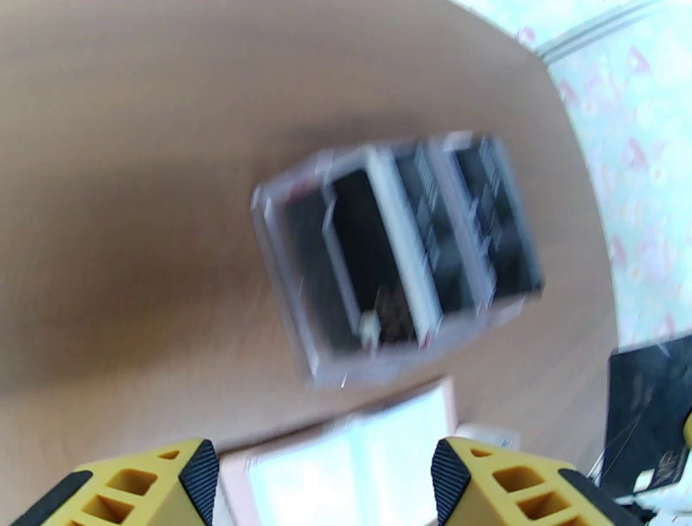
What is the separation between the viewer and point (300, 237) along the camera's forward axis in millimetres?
178

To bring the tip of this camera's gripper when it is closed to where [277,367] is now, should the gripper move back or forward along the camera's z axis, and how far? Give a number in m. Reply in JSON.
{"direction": "forward", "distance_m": 0.089}

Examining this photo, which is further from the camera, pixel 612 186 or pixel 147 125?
pixel 612 186

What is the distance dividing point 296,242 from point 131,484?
0.448ft

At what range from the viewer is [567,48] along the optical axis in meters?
0.470

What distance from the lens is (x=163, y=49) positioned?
16.8cm

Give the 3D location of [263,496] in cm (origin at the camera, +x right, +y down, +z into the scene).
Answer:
(-3.5, 11.7, 16.1)

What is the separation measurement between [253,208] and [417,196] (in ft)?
0.272

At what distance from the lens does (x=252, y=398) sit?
0.558 ft

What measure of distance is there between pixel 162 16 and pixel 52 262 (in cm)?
16.6

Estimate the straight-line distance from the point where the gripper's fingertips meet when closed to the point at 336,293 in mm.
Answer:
91

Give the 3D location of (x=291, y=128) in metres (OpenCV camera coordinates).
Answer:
(-0.023, -0.085, 0.203)

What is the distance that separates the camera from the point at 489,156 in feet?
0.567

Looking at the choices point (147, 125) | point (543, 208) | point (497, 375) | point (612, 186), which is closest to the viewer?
point (147, 125)

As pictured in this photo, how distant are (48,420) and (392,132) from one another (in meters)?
0.273

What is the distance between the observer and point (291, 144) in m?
0.201

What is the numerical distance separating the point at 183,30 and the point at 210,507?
245mm

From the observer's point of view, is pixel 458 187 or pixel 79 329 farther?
pixel 458 187

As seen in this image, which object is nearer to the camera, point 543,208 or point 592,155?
point 543,208

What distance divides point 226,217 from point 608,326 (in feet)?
1.796

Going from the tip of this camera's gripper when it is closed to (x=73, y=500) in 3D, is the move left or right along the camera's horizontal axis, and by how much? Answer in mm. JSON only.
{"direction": "left", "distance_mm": 57}

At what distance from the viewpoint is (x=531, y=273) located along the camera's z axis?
167mm

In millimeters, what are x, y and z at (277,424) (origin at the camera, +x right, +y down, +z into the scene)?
(-27, 78, 174)

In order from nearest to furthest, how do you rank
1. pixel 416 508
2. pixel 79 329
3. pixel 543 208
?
pixel 79 329 < pixel 416 508 < pixel 543 208

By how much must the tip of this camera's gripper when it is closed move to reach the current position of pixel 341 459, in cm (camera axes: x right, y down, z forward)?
(0.4, 5.7, 9.4)

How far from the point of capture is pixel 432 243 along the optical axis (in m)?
0.160

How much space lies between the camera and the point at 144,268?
0.154m
